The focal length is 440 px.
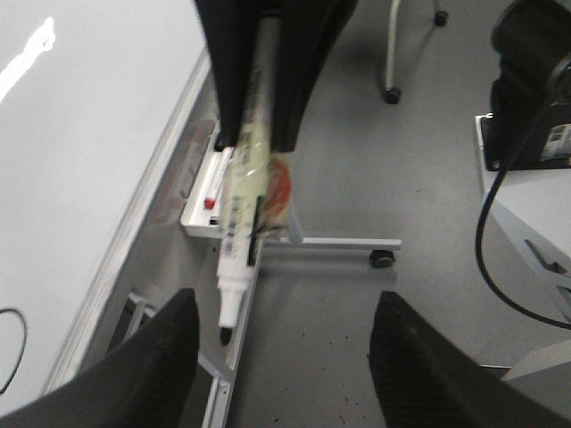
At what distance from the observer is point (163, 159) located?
17.47 inches

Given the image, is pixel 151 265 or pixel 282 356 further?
pixel 282 356

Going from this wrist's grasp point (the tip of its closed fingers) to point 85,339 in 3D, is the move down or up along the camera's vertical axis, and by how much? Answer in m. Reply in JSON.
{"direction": "down", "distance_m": 0.075}

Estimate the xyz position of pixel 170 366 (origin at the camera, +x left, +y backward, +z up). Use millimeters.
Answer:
(23, -88, -34)

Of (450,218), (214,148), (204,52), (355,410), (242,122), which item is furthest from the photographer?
(450,218)

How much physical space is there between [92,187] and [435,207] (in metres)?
1.101

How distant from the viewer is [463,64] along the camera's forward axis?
65.14 inches

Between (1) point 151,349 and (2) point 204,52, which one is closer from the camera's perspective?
(1) point 151,349

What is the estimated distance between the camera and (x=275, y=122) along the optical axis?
17.3cm

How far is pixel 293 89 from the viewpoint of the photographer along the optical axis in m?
0.167

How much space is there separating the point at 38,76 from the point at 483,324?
3.469 feet

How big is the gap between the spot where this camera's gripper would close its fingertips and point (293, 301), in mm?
1112

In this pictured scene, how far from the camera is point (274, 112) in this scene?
0.172m

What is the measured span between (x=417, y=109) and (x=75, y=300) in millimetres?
1421

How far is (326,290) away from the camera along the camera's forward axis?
3.937 ft

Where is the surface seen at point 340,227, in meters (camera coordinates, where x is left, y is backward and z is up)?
(-0.163, -1.316, -0.095)

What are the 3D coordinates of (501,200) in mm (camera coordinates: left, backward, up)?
(-224, -460, -4)

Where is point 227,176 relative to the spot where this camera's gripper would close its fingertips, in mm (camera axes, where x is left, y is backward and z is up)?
(24, -64, 41)

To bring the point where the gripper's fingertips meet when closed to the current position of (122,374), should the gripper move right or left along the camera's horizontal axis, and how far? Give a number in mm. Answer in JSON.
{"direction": "left", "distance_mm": 26}

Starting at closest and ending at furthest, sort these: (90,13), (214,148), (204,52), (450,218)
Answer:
(90,13) → (204,52) → (214,148) → (450,218)

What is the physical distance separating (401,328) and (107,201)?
0.348 m

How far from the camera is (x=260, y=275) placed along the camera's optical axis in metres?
1.269

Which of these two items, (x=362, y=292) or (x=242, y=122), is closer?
(x=242, y=122)

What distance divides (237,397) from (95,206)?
84.3 centimetres

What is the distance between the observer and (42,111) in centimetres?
36.8

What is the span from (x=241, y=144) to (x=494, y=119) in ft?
1.198

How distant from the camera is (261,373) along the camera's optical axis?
109.6 cm
